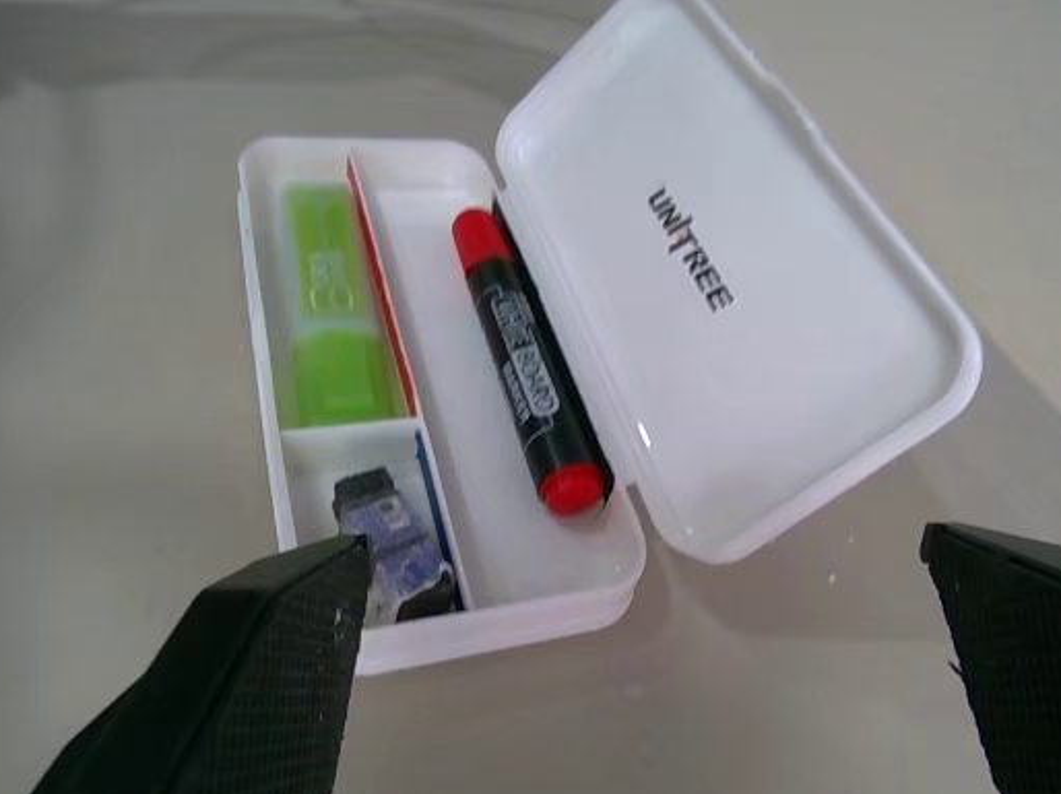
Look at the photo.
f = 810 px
In the picture, if the red marker at (529,392) slid a little to the right, would the sideways gap between the red marker at (529,392) and the green marker at (331,287) widen?

Yes.

If the green marker at (331,287) shifted slightly left in the frame, would the horizontal distance between the green marker at (331,287) and the red marker at (529,392) shrink?

No.

